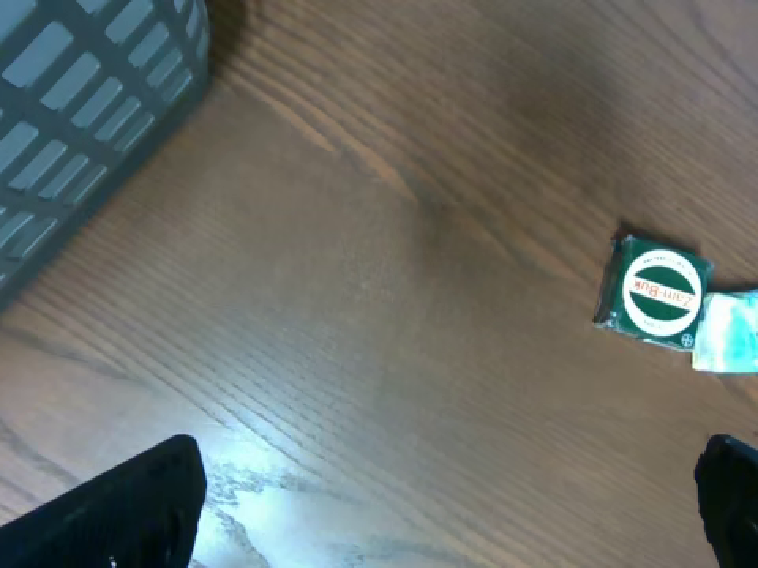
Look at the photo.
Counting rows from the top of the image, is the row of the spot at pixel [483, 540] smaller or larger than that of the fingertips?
larger
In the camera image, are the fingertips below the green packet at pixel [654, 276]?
yes
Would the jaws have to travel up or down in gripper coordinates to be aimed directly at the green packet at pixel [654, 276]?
down
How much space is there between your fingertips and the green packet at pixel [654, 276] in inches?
10.8
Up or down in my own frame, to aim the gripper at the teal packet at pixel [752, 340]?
down
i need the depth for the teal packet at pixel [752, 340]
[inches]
13.1
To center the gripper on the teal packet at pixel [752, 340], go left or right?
right
